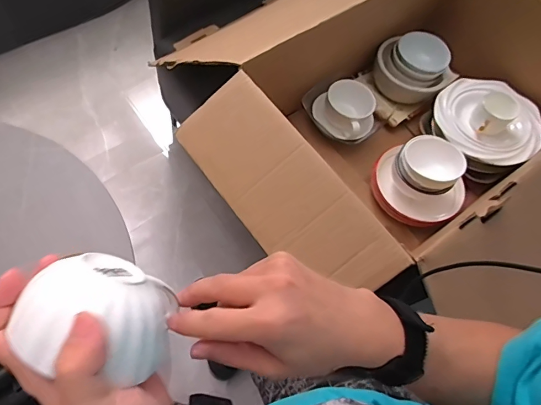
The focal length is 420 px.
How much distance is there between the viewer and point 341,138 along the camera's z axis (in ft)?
3.01

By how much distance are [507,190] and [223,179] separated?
42.9 centimetres

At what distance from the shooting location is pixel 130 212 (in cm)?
121.7

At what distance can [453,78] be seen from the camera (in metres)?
1.05

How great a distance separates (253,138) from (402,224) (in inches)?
14.88

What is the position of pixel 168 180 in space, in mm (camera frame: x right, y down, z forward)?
(-311, -67, 1237)

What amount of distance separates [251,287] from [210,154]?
16.92 inches

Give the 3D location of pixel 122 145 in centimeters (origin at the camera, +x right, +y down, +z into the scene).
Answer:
(-50.7, -19.2, 138.0)

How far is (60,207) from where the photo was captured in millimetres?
758

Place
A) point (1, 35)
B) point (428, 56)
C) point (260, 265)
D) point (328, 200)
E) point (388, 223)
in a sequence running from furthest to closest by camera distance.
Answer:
point (1, 35)
point (428, 56)
point (388, 223)
point (328, 200)
point (260, 265)

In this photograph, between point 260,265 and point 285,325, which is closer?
point 285,325

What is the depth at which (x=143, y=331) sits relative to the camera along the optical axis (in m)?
0.22

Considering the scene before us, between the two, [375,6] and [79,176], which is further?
[375,6]

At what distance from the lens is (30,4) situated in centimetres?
135.4

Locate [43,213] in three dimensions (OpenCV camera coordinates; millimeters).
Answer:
(-436, 20, 750)

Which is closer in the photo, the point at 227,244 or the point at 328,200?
the point at 328,200

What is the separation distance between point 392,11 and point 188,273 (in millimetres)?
905

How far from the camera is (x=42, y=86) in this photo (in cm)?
147.0

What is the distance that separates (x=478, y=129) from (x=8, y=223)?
0.95 meters

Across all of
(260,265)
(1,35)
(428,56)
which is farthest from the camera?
(1,35)

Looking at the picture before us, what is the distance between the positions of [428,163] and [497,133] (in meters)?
0.18

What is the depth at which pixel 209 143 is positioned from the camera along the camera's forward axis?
669 millimetres

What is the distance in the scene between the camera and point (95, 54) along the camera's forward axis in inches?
60.03
